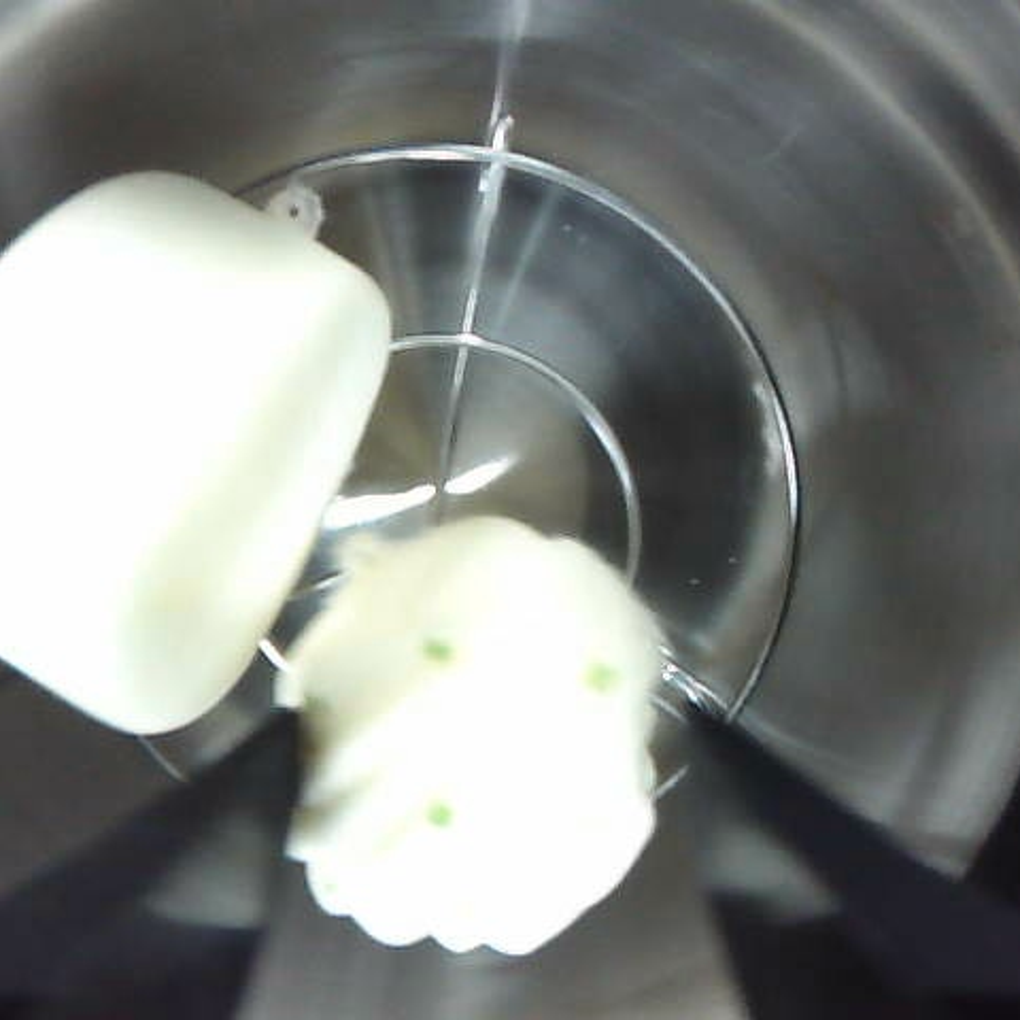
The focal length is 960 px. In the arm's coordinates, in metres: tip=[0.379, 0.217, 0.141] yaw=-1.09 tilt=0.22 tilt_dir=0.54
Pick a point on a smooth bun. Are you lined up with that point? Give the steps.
Smooth bun: pixel (137, 447)
Where the gripper would land: (498, 737)
Error right in the image ≈ -0.036 m
Error up in the image ≈ 0.039 m
Image right, in the arm's axes = (cos(yaw), sin(yaw)) = (cos(-1.09), sin(-1.09)) = (0.462, -0.887)
Image up, in the arm's axes = (-sin(yaw), cos(yaw)) = (0.887, 0.462)
Move = error right × image right + error up × image up = -0.036 × (0.462, -0.887) + 0.039 × (0.887, 0.462) = (0.018, 0.050) m
Goal = tip + move = (0.379, 0.217) + (0.018, 0.050) = (0.397, 0.267) m
Distance to move = √(0.018² + 0.050²) = 0.053 m
Lined up (within 0.02 m)? 0.053 ≥ 0.02, so no
